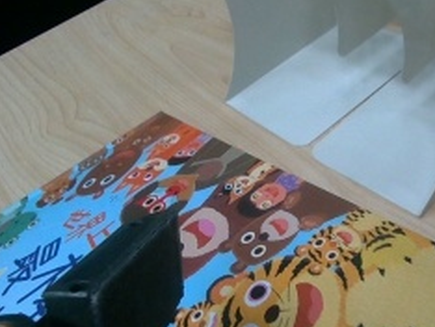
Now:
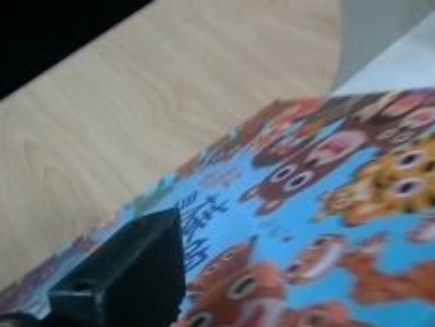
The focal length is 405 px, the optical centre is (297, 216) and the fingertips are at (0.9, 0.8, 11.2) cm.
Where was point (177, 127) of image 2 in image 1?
[70, 134]
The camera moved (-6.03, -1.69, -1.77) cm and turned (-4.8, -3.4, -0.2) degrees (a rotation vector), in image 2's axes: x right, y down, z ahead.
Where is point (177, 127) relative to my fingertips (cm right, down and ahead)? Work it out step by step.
In image 1: (70, 134)
Lens distortion: small
With the camera's turn undone = (70, 134) rotated by (4.8, 3.4, 0.2) degrees = (97, 100)
Disparity in x = 97 - 177 = -80 px
Pixels from centre = 97 - 297 = -200 px
Depth = (focal length · move right - pixels from centre · move ahead) / disparity = (405 · (-6.03) - (-200) · (-1.77)) / (-80) = (-2442.15 - 354) / (-80) = -2796.15 / (-80) = 35.0 cm
Right of the camera = (x - centre x) · depth / focal length = (177 - 297) · 35.0 / 405 = -10.4 cm
Down from the camera = (y - centre y) · depth / focal length = (127 - 216) · 35.0 / 405 = -7.7 cm
Offset = (right, down, depth) - fingertips = (-10.4, -7.7, 35.0) - (0.9, 0.8, 11.2) = (-11.3, -8.5, 23.8) cm
Is that point where the fingertips would close? no
